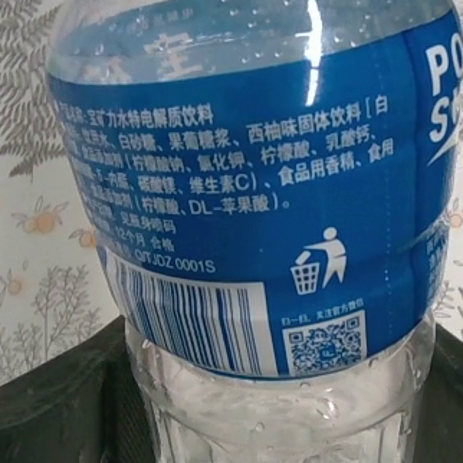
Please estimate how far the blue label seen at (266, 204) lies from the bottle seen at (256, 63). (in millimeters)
About 17mm apart.

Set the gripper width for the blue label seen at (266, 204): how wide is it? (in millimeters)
Maybe 55mm.

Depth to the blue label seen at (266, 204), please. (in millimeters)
I'd estimate 71mm.

